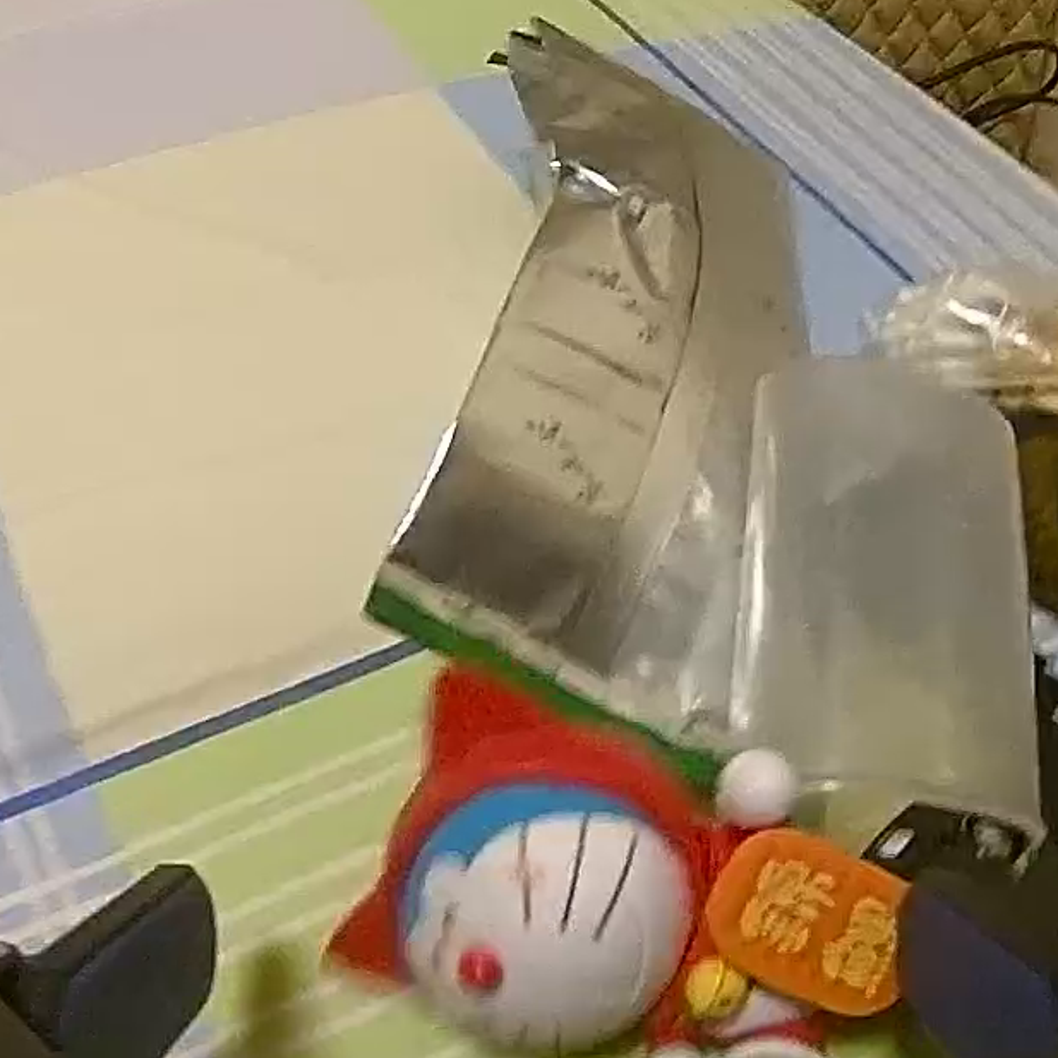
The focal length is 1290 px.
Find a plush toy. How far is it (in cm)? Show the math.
Position in the image: (551, 861)
Endpoints: (559, 1051), (680, 780)
Apparent size = √((680 − 559)² + (1051 − 780)²) = 297 px
Real size ≈ 3.8 cm
Distance from the camera = focal length × real size / apparent size = 1290 × 3.8 / 297 = 16.5 cm
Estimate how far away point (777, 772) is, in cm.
18.1
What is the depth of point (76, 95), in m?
0.33
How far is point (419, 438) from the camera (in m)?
0.25
